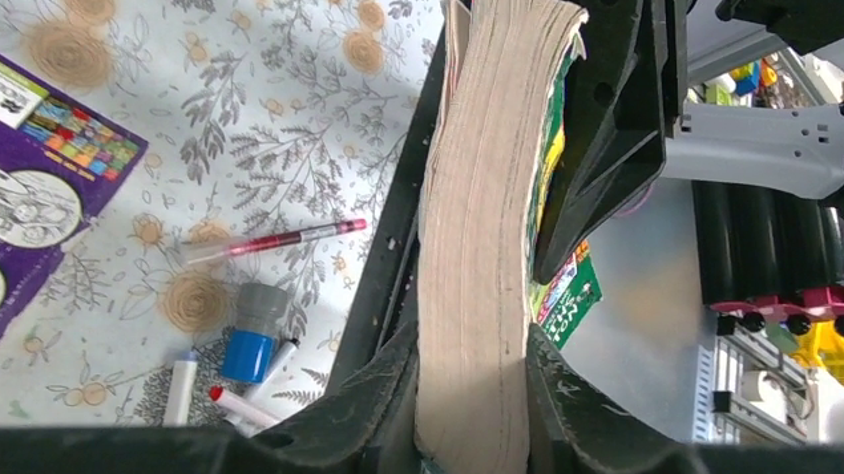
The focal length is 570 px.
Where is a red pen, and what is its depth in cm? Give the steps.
Position in the image: (235, 247)
Endpoints: (181, 255), (365, 228)
Size in the image = √((365 - 181)² + (255 - 228)²) = 186 px
Real size ≈ 14.0 cm
Depth = focal length × real size / size in the image = 570 × 14.0 / 186 = 42.9 cm
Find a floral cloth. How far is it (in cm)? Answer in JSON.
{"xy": [243, 45], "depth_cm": 43.1}
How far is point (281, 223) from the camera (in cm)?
42.7
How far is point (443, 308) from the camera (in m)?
0.116
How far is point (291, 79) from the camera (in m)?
0.452
